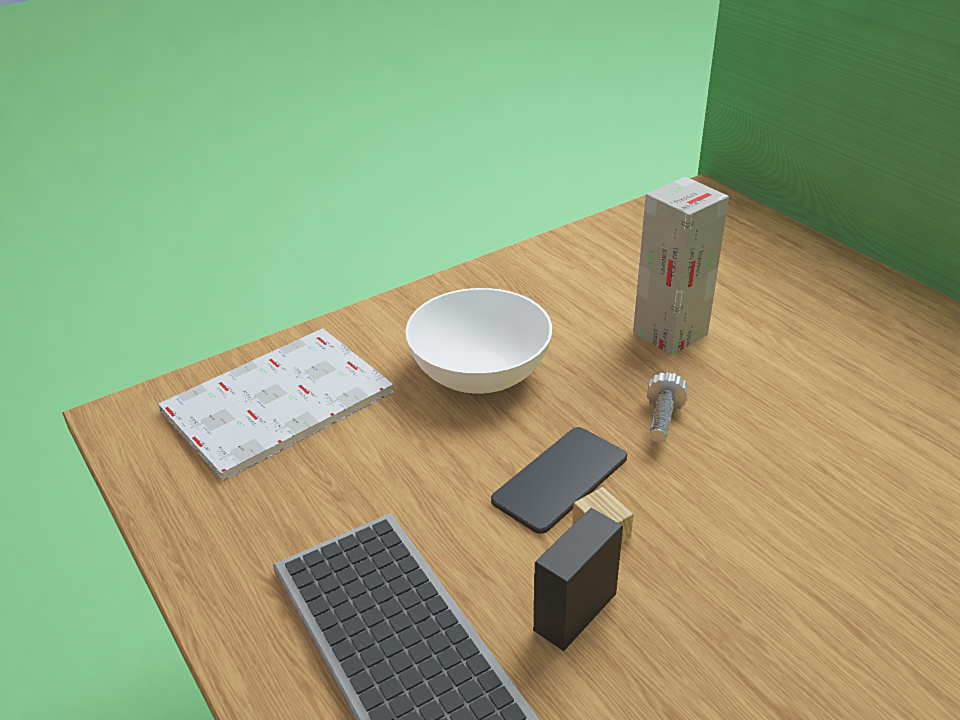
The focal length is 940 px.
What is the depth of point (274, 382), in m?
1.156
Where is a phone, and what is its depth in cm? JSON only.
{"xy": [558, 479], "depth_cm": 101.8}
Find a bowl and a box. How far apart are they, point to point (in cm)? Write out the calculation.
Bowl: at (479, 339), depth ~ 122.2 cm
Box: at (679, 263), depth ~ 112.3 cm
Difference in the image plane ~ 25.5 cm
Depth difference = 122.2 - 112.3 = 9.9 cm
Distance = sqrt(difference in the image plane**2 + depth difference**2) = sqrt(25.5**2 + 9.9**2) = 27.4 cm
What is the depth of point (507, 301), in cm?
121.3
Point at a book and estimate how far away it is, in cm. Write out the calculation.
Pixel: (274, 402)
Edges: (189, 443), (359, 358)
Span in pixels = sqrt((359 - 189)**2 + (443 - 358)**2) = 190 px
Real span ~ 23.4 cm
Distance from the camera = focal length * real span / span in pixels = 940 * 23.4 / 190 = 115.8 cm
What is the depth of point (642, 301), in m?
1.205
